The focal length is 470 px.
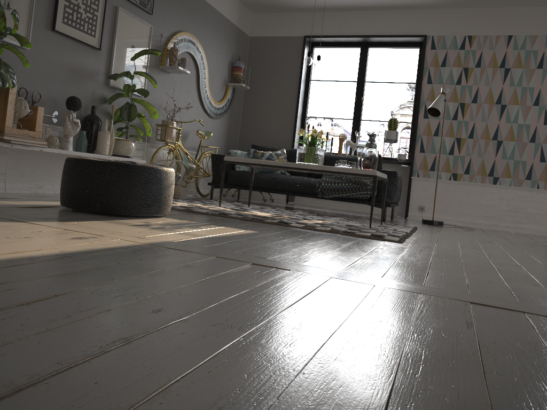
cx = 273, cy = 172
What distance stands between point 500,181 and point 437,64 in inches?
71.6

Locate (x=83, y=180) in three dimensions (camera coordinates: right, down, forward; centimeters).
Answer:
(-116, 5, 290)

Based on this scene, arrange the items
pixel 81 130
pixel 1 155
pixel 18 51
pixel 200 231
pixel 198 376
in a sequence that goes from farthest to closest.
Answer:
pixel 81 130 → pixel 1 155 → pixel 18 51 → pixel 200 231 → pixel 198 376

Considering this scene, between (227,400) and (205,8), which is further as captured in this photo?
(205,8)

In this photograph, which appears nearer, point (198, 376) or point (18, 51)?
point (198, 376)

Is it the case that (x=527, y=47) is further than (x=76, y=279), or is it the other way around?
(x=527, y=47)

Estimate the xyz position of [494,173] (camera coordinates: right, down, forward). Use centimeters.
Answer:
(296, 1, 634)

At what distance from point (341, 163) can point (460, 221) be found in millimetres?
2868

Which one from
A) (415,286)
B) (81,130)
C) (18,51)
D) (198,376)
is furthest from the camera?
(81,130)

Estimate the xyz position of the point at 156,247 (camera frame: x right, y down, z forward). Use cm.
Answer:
(-48, 31, 195)

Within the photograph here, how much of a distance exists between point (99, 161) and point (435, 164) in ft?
16.4

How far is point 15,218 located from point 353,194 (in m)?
3.58

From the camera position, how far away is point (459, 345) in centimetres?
108

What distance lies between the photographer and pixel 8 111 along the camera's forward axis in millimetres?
3425

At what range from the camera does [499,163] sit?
20.7 ft

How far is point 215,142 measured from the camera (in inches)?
275

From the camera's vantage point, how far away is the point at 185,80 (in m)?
6.05

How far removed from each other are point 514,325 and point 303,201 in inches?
244

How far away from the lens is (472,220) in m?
6.40

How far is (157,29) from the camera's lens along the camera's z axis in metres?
5.41

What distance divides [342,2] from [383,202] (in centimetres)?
355

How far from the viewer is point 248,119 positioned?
25.1ft

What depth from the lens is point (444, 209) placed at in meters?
6.53
